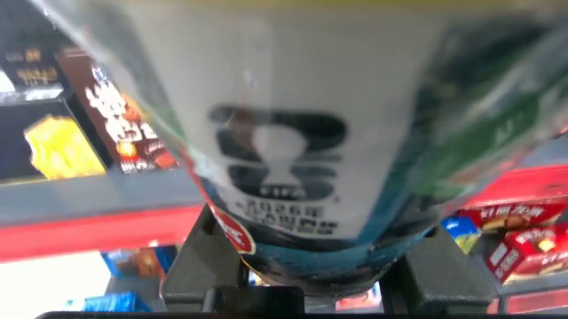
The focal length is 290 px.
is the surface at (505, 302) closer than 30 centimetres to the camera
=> no
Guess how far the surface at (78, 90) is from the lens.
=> 28.1 centimetres
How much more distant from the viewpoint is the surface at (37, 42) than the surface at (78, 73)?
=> 14.1 centimetres
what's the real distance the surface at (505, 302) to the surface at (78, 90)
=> 86.3 centimetres
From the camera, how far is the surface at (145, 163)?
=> 34.3 centimetres
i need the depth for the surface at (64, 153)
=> 32.9 centimetres
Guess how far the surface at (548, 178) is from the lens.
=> 35.1 centimetres
